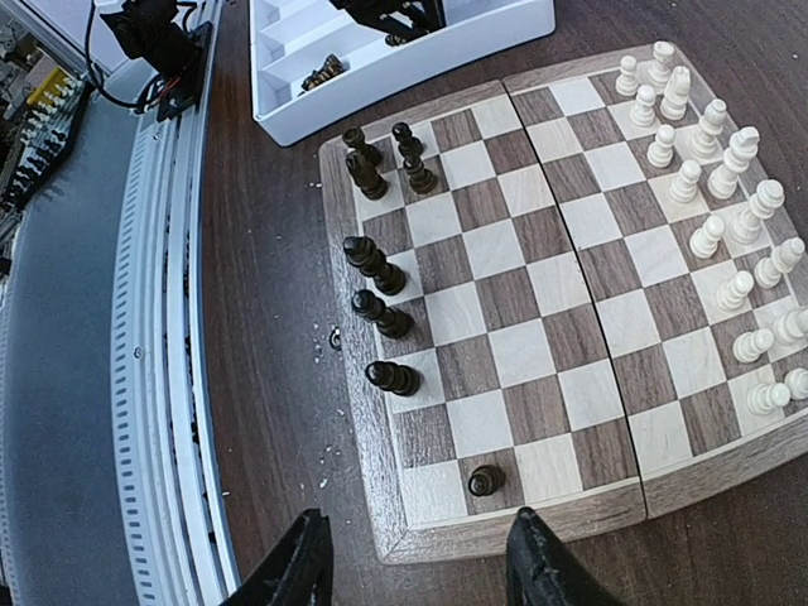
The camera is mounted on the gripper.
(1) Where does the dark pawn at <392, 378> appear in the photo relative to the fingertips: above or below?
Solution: above
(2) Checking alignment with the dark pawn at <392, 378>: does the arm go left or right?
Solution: left
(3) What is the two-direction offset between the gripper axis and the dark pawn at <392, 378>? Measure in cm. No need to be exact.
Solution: 1 to the left, 3 down
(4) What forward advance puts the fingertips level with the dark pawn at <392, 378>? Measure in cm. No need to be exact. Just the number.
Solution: 11
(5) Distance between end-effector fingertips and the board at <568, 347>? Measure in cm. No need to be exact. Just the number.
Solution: 14
